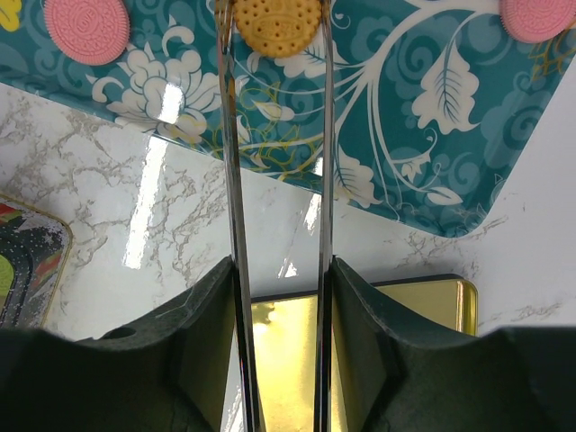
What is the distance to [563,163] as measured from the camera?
0.240 metres

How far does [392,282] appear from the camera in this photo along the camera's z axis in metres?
0.255

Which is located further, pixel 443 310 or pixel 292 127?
pixel 443 310

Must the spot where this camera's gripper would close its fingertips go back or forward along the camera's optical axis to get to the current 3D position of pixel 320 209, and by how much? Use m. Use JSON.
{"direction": "forward", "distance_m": 0.089}

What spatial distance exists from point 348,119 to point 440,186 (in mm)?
78

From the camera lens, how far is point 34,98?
0.213m

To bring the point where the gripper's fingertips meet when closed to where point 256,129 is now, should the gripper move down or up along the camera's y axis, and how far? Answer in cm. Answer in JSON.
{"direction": "up", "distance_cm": 7.5}

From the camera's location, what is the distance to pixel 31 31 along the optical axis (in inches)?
7.82

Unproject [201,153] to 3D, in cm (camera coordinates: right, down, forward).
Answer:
(-5.5, -4.1, 22.7)

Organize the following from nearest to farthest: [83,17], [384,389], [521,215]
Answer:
[384,389] → [83,17] → [521,215]

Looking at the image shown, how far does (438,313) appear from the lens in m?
0.266

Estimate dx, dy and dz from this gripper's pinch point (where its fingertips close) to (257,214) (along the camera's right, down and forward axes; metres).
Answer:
(-0.017, -0.022, 0.091)

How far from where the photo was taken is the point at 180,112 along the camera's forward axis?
215mm

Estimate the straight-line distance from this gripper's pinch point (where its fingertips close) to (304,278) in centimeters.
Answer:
11.1

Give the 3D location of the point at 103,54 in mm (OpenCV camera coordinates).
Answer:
(-104, -92, 198)

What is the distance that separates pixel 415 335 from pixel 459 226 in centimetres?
19.0

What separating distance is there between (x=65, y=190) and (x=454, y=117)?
256 millimetres

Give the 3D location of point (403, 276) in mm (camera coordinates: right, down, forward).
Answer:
(87, 44, 259)

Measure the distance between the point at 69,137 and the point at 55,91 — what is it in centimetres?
3.0

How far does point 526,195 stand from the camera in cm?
24.5

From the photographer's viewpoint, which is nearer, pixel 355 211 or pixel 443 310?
pixel 355 211

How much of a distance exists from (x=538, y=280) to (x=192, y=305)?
0.913 feet

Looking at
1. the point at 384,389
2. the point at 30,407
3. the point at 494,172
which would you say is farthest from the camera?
the point at 494,172

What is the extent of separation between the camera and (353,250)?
0.251 meters

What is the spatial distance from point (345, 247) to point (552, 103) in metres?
0.164

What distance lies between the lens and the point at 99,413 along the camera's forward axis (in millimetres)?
46

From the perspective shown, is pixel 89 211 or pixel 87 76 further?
pixel 89 211
